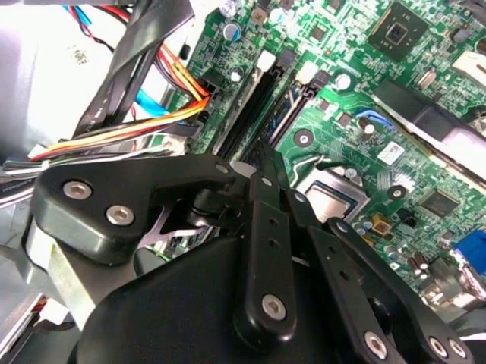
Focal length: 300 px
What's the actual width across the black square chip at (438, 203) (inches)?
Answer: 0.6 in
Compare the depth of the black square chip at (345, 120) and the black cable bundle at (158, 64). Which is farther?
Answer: the black square chip
